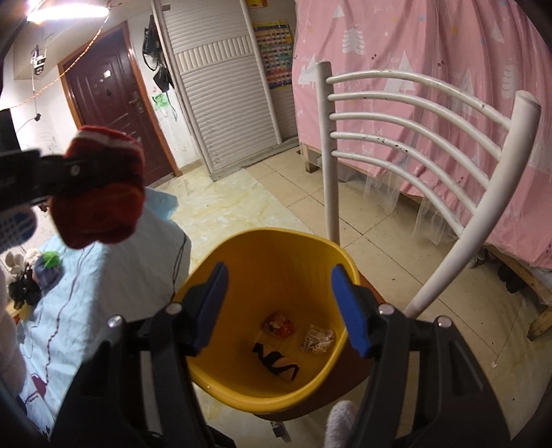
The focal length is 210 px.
What's the z-distance of the bin at [266, 345] from the camera? Give it in feet. Leave out the unit.
1.2
I want to know how far the spot at pixel [183, 123] is from the camera. Give it in feet. Leave out the unit.
6.5
Work out how far the spot at pixel [159, 152] is from the camera's viewpoint. Give it in feet. Leave out the unit.
6.7
Which lies at the greater depth: the spot at pixel [254, 123] or the spot at pixel [253, 223]?
spot at pixel [254, 123]
What distance is the spot at pixel [166, 76] from the camera at? Give it in feet. Leave out the unit.
4.1
What depth does the camera see the spot at pixel [176, 146] at? Give it in feet. Leave out the unit.
6.9
Find the real distance, not the image one, between the spot at pixel [253, 223] and the bin at [266, 345]. Give it in feet. Leave out the unit.
3.4
